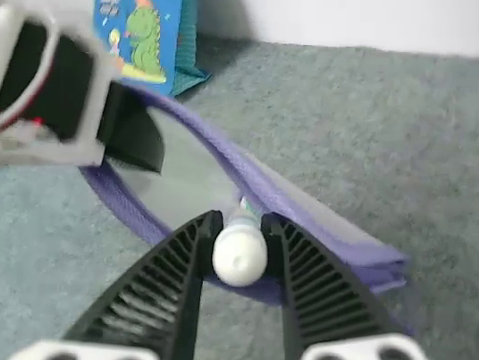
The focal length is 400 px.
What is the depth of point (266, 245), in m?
0.117
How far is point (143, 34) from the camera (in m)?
0.553
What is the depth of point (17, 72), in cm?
11.9
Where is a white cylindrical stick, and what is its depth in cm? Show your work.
Location: (240, 254)
Endpoints: (221, 232), (267, 259)
Apparent size = √((267 − 221)² + (259 − 232)²) = 53 px
True size ≈ 1.5 cm
Distance = focal length × true size ÷ apparent size = 400 × 1.5 ÷ 53 = 11.3 cm
